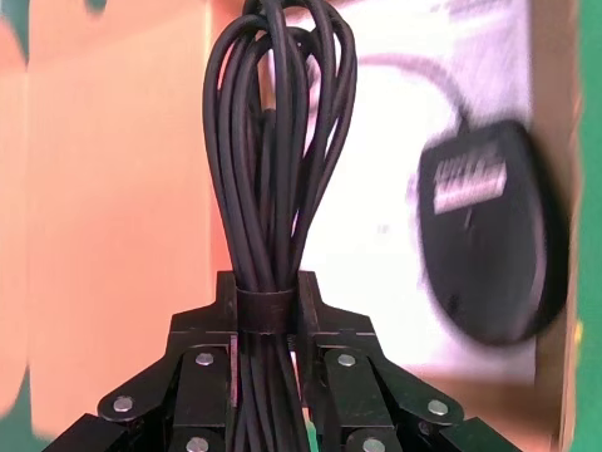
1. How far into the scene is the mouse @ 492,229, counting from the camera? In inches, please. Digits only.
9.5
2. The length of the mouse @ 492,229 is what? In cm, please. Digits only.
10.0
